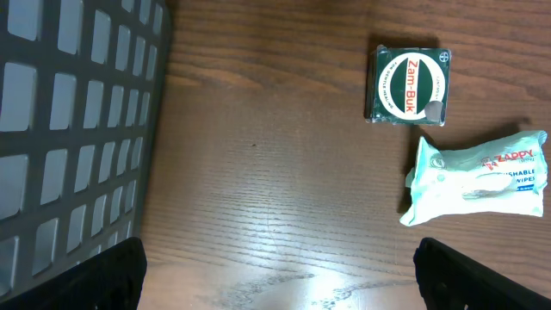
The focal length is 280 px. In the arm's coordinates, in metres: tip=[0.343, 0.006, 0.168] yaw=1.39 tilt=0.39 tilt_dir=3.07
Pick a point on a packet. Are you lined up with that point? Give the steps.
Packet: at (486, 177)
Going straight down, the gripper lands at: (284, 177)
Offset right in the image ~ 0.165 m
Offset up in the image ~ 0.009 m
Image right, in the arm's axes = (cos(yaw), sin(yaw)) = (cos(1.39), sin(1.39)) = (0.180, 0.984)
Image up, in the arm's axes = (-sin(yaw), cos(yaw)) = (-0.984, 0.180)
Move = offset right * image right + offset up * image up = 0.165 * (0.180, 0.984) + 0.009 * (-0.984, 0.180) = (0.021, 0.164) m
Target = tip + move = (0.343, 0.006) + (0.021, 0.164) = (0.364, 0.170) m
Distance to move = sqrt(0.021**2 + 0.164**2) = 0.165 m
Lined up (within 0.02 m)? 0.165 >= 0.02, so no
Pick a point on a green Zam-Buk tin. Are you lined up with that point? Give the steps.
Green Zam-Buk tin: at (408, 77)
Going straight down, the gripper lands at: (284, 177)
Offset right in the image ~ 0.102 m
Offset up in the image ~ 0.091 m
Image right, in the arm's axes = (cos(yaw), sin(yaw)) = (cos(1.39), sin(1.39)) = (0.180, 0.984)
Image up, in the arm's axes = (-sin(yaw), cos(yaw)) = (-0.984, 0.180)
Move = offset right * image right + offset up * image up = 0.102 * (0.180, 0.984) + 0.091 * (-0.984, 0.180) = (-0.071, 0.117) m
Target = tip + move = (0.343, 0.006) + (-0.071, 0.117) = (0.272, 0.123) m
Distance to move = sqrt((-0.071)**2 + 0.117**2) = 0.137 m
Lined up (within 0.02 m)? 0.137 >= 0.02, so no
